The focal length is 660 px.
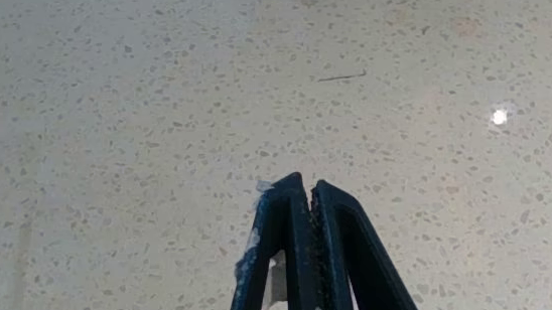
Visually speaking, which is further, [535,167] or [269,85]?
[269,85]

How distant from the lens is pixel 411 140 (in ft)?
1.07

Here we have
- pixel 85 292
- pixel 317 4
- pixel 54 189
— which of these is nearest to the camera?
pixel 85 292

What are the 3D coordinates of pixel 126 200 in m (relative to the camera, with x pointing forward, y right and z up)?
(0.301, -0.070, -0.021)

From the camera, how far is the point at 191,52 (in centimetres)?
36.0

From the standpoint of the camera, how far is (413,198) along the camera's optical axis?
0.30 m

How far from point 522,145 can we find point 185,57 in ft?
0.58

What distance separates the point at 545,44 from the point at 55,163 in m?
0.27

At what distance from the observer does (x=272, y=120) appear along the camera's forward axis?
0.33m

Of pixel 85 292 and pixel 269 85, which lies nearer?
pixel 85 292

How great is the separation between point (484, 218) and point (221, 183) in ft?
0.40

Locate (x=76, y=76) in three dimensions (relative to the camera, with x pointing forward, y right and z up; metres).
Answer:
(0.347, -0.106, 0.041)

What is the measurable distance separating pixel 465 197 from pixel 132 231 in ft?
0.51

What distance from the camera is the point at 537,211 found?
0.992ft

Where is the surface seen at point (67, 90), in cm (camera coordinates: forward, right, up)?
(34.1, -10.9, 3.3)

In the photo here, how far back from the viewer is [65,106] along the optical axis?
334 millimetres

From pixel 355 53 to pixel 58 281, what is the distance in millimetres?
195

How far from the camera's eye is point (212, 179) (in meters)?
0.31

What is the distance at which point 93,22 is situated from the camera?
373mm

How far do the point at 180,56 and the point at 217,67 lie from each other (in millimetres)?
22

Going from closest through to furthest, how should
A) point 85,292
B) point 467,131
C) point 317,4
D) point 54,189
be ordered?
1. point 85,292
2. point 54,189
3. point 467,131
4. point 317,4

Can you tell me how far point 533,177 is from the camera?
314 millimetres
